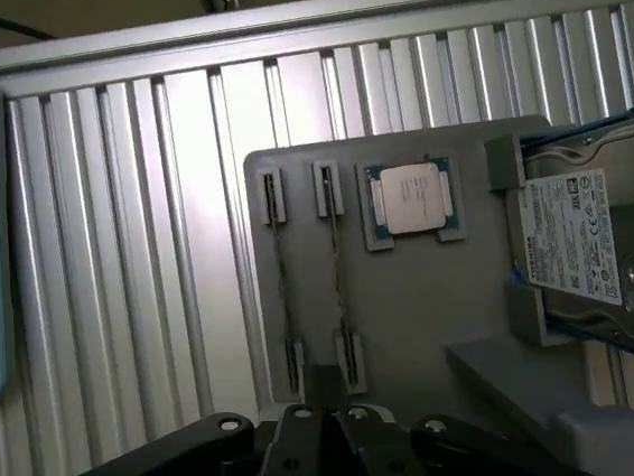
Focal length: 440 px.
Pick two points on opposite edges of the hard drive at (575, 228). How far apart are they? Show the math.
Real size ≈ 11.1 cm
Edges: (575, 128), (575, 334)
Apparent size = 334 - 128 = 206 px
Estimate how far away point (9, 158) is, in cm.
30.3
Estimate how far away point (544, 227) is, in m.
0.24
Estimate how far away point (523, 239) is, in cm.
26.8
